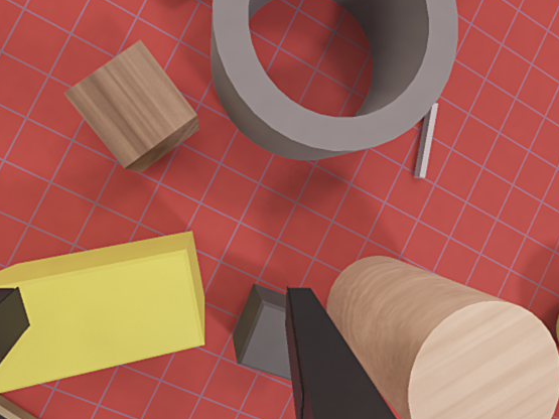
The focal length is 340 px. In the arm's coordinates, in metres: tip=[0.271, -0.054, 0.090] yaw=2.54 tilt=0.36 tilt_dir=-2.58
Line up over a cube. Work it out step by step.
Cube: at (263, 333)
Going straight down, the gripper lands at: (163, 287)
Error right in the picture ~ 0.040 m
Error up in the picture ~ -0.031 m
Picture right, in the arm's axes = (cos(yaw), sin(yaw)) = (cos(2.54), sin(2.54)) = (-0.824, 0.566)
Picture up, in the arm's axes = (-sin(yaw), cos(yaw)) = (-0.566, -0.824)
Move = error right * picture right + error up * picture up = 0.040 * (-0.824, 0.566) + (-0.031) * (-0.566, -0.824) = (-0.015, 0.048) m
New position = tip + move = (0.271, -0.054) + (-0.015, 0.048) = (0.256, -0.006) m
Length of the move = sqrt((-0.015)**2 + 0.048**2) = 0.050 m
Lined up already (within 0.02 m)? 0.050 >= 0.02, so no
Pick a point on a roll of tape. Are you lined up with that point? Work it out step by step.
Roll of tape: at (391, 24)
Going straight down, the gripper lands at: (163, 287)
Error right in the picture ~ 0.105 m
Error up in the picture ~ 0.116 m
Picture right, in the arm's axes = (cos(yaw), sin(yaw)) = (cos(2.54), sin(2.54)) = (-0.824, 0.566)
Picture up, in the arm's axes = (-sin(yaw), cos(yaw)) = (-0.566, -0.824)
Move = error right * picture right + error up * picture up = 0.105 * (-0.824, 0.566) + 0.116 * (-0.566, -0.824) = (-0.152, -0.036) m
New position = tip + move = (0.271, -0.054) + (-0.152, -0.036) = (0.119, -0.090) m
Length of the move = sqrt((-0.152)**2 + (-0.036)**2) = 0.156 m
Lined up (within 0.02 m)? 0.156 >= 0.02, so no
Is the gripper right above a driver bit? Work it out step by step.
Driver bit: at (425, 142)
Going straight down, the gripper lands at: (163, 287)
Error right in the picture ~ 0.136 m
Error up in the picture ~ 0.061 m
Picture right, in the arm's axes = (cos(yaw), sin(yaw)) = (cos(2.54), sin(2.54)) = (-0.824, 0.566)
Picture up, in the arm's axes = (-sin(yaw), cos(yaw)) = (-0.566, -0.824)
Move = error right * picture right + error up * picture up = 0.136 * (-0.824, 0.566) + 0.061 * (-0.566, -0.824) = (-0.147, 0.027) m
New position = tip + move = (0.271, -0.054) + (-0.147, 0.027) = (0.124, -0.027) m
Length of the move = sqrt((-0.147)**2 + 0.027**2) = 0.149 m
Lined up (within 0.02 m)? 0.149 >= 0.02, so no
